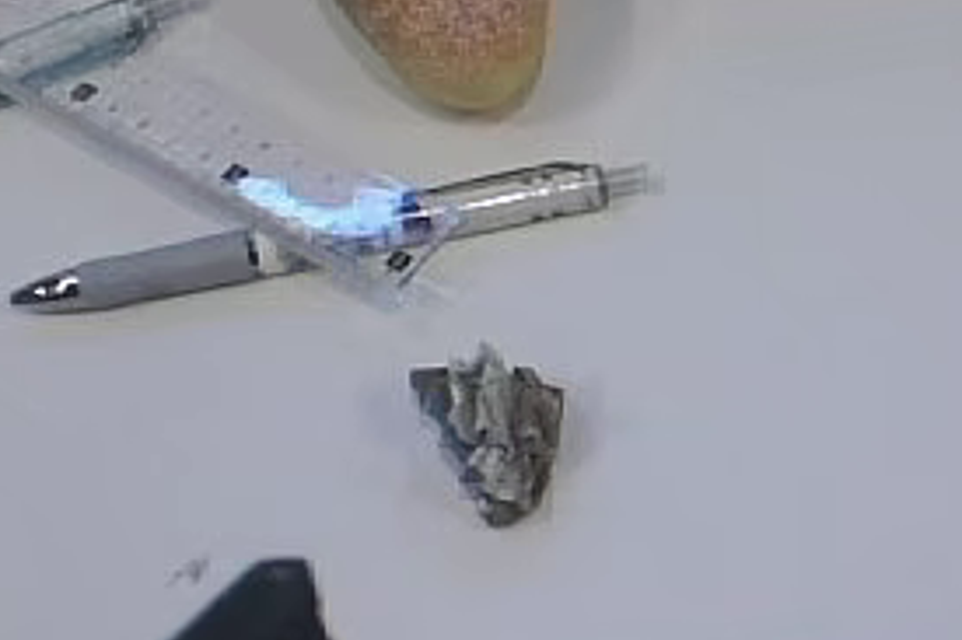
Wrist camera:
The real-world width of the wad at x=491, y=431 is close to 2.8 cm.
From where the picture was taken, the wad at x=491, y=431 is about 35.9 cm away.
